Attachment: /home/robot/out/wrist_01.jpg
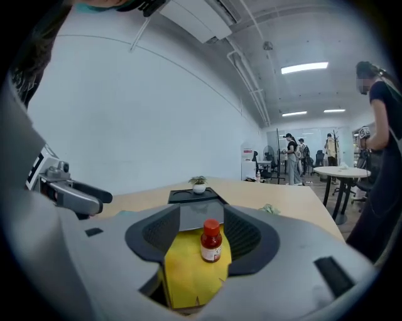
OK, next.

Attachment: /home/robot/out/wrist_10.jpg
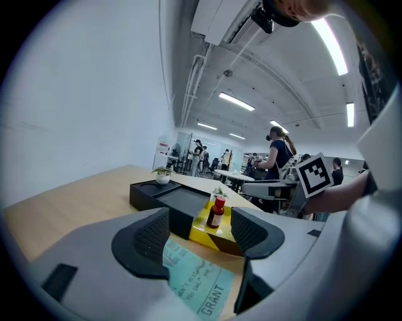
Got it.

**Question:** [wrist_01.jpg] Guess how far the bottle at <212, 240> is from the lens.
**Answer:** 15.1 cm.

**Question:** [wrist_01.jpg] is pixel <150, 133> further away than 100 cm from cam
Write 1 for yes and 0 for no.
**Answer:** 0

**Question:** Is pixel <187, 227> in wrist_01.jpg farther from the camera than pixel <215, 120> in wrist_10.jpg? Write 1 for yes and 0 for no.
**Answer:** 0

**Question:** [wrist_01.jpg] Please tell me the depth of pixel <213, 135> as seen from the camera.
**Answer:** 139.3 cm.

